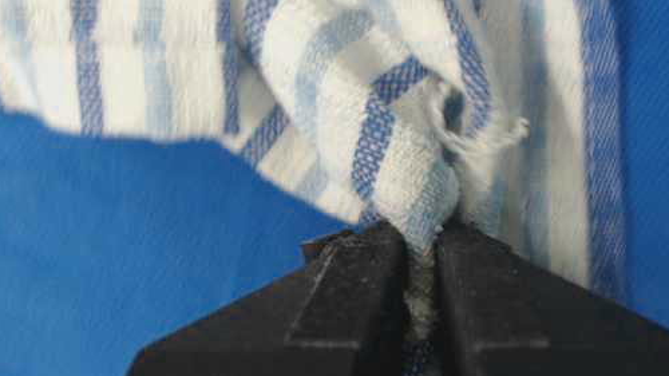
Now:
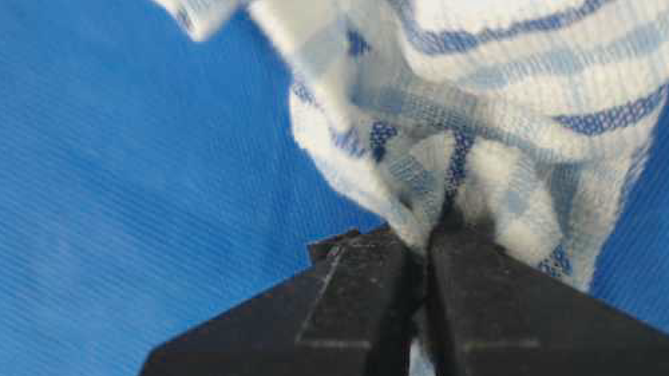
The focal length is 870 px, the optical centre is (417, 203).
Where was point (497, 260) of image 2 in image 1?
on the gripper
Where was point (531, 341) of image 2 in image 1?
on the gripper
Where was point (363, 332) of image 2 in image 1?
on the gripper
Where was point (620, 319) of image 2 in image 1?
on the gripper
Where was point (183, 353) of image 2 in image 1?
on the gripper
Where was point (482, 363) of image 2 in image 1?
on the gripper
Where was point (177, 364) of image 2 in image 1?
on the gripper
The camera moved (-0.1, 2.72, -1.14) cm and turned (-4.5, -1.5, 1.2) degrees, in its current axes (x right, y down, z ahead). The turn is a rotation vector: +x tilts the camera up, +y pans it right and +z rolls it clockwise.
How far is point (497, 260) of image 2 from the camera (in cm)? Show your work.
Same point in image 1: it moves with the camera, so can't triangulate
Depth ≈ 12.5 cm
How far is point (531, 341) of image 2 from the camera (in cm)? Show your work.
Same point in image 1: it moves with the camera, so can't triangulate
Depth ≈ 8.9 cm
